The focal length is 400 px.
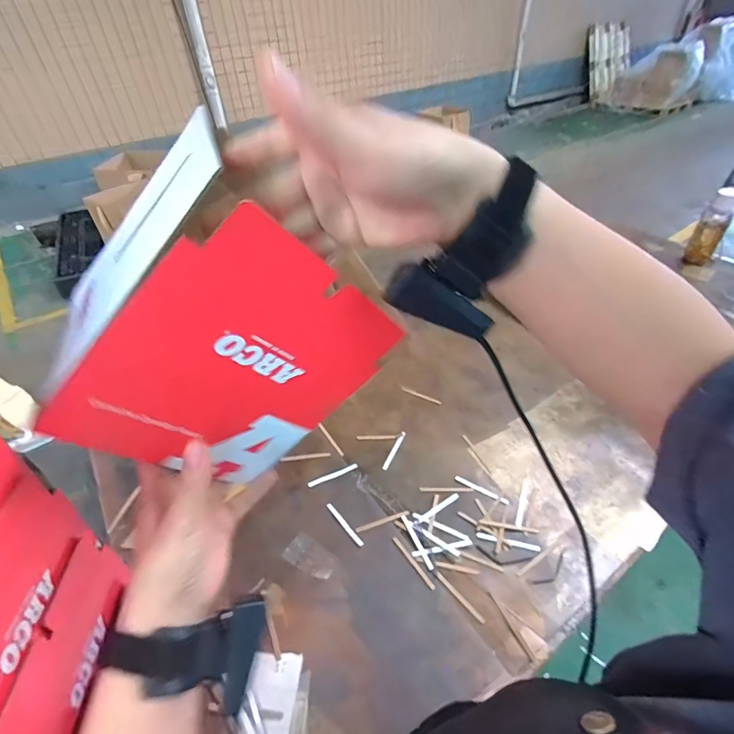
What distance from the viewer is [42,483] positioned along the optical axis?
0.329 metres

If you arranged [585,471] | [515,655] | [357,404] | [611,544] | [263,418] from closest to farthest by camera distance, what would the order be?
1. [263,418]
2. [515,655]
3. [611,544]
4. [585,471]
5. [357,404]

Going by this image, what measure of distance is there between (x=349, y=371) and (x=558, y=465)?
1.886ft

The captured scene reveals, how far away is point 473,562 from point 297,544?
0.280 metres

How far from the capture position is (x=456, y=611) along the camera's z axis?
0.572 meters

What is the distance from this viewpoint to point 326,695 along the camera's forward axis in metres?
0.506

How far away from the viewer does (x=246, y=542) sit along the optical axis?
0.653 m

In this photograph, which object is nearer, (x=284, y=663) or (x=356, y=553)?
(x=284, y=663)

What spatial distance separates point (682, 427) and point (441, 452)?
1.818 feet

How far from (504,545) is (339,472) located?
0.999 feet

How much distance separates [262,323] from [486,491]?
1.899ft

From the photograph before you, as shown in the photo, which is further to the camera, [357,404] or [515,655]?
[357,404]

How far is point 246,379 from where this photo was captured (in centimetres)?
28.8

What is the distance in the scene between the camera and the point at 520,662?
1.712 ft

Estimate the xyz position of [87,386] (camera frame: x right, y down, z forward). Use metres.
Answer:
(-0.176, 0.012, 0.251)

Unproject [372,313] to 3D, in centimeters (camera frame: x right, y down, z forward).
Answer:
(0.4, -3.8, 28.3)

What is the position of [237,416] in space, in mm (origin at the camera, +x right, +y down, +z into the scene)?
(-100, 39, 310)

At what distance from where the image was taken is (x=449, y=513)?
2.206ft

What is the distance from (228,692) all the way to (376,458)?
0.505 meters

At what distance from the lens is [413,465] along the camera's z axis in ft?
2.451

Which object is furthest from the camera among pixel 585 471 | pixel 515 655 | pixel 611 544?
pixel 585 471

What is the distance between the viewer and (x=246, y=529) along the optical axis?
0.670 meters

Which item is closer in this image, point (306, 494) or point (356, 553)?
point (356, 553)
